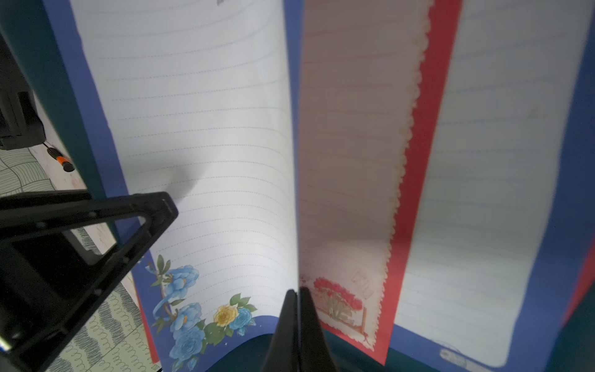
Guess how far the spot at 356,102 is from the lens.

3.3 in

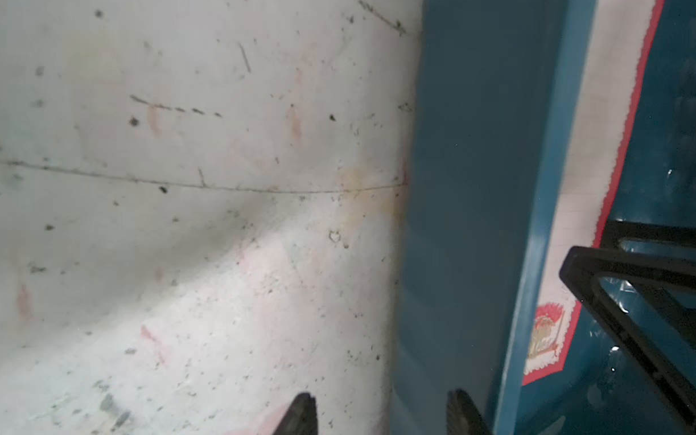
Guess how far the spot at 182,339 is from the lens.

4.9 in

